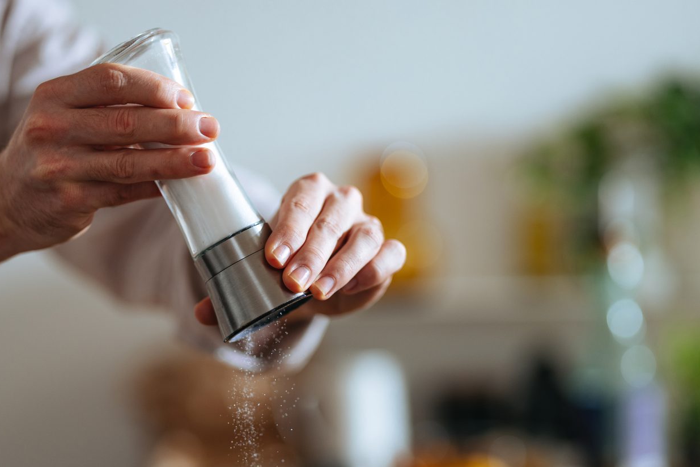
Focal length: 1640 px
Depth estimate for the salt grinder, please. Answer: about 1046 millimeters
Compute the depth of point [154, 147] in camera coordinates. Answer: about 1042 millimeters
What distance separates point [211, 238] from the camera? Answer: about 1046 millimeters
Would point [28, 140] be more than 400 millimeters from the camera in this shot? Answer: yes
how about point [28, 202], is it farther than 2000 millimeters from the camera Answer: no
